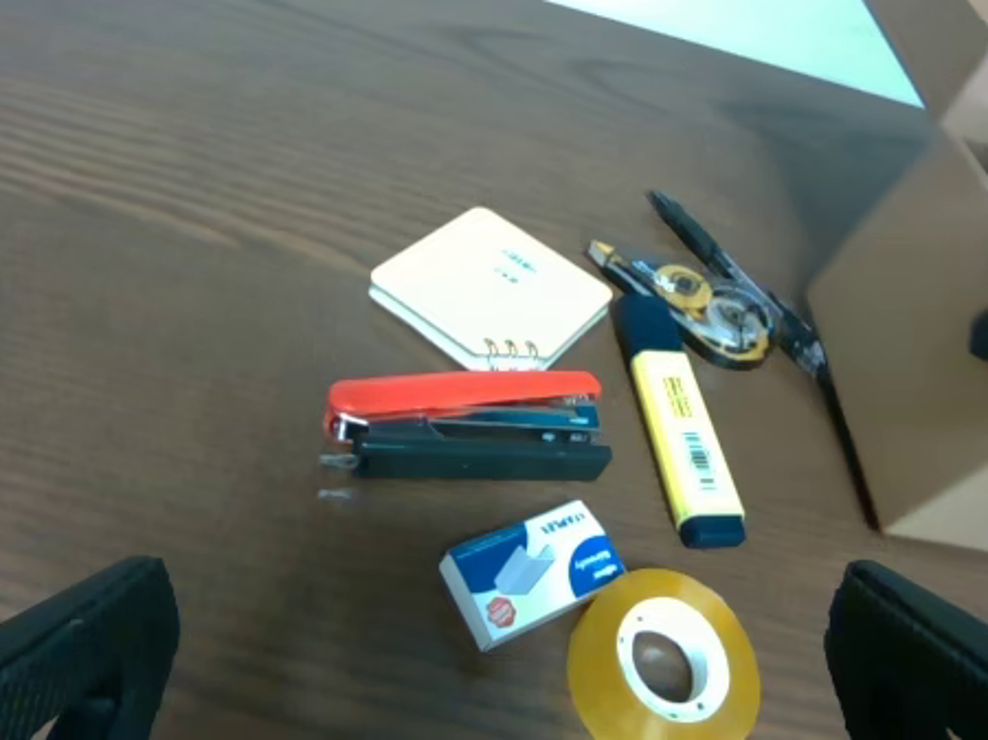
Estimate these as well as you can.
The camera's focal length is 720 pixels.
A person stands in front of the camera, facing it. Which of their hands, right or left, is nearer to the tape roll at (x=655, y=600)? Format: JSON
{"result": "left"}
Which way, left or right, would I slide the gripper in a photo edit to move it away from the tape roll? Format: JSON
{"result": "left"}
